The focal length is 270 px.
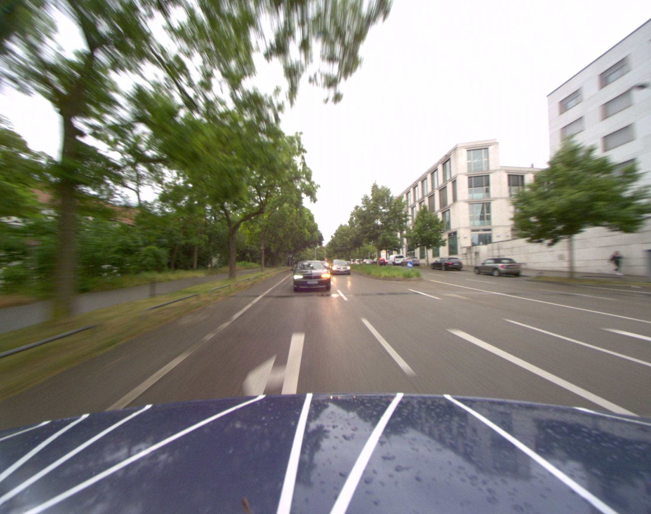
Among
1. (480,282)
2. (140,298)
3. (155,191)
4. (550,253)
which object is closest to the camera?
(155,191)

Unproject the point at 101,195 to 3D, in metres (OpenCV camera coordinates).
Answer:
(-5.05, -1.37, 5.73)

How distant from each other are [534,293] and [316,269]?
10.4 meters

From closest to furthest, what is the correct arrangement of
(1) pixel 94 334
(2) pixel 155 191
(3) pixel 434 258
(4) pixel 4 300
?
(1) pixel 94 334 → (2) pixel 155 191 → (4) pixel 4 300 → (3) pixel 434 258

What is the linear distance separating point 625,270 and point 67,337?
29.3 meters

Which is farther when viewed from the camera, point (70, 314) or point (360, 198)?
point (360, 198)

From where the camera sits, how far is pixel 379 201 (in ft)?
76.9

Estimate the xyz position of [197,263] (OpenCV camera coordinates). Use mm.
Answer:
(-12027, 650, 24267)

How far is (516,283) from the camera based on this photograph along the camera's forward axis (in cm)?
1686

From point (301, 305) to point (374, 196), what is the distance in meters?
16.4

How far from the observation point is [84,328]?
5.34m

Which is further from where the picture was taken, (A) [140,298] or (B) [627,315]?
(A) [140,298]

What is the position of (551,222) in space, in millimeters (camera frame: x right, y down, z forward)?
(13716, -2117, 17294)

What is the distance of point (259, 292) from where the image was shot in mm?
13174

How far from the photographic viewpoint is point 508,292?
12921 mm

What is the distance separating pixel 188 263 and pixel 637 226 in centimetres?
3018

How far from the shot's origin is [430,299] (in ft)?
34.0

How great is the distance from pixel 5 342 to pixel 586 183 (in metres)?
23.2

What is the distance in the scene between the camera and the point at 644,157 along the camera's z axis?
2283 centimetres

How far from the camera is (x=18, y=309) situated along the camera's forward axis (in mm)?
7525

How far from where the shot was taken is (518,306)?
29.8 ft

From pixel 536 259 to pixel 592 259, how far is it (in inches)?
200

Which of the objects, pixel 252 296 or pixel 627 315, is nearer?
pixel 627 315
